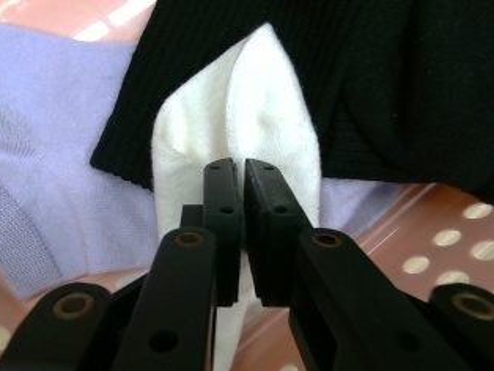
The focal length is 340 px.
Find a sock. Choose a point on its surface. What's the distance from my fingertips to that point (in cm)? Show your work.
Where the fingertips would meet: pixel (246, 194), depth ≈ 11.2 cm
Sock: pixel (8, 88), depth ≈ 11.6 cm
Forward = object depth − fingertip depth = 11.6 − 11.2 = 0.4 cm
Right of the fingertips ≈ -8.1 cm
Down from the fingertips ≈ -3.6 cm
Distance = √(forward² + right² + down²) = √(0.4² + (-8.1)² + (-3.6)²) = 8.9 cm
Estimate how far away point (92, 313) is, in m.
0.058
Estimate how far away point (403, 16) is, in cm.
11.2
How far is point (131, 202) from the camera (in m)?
0.123
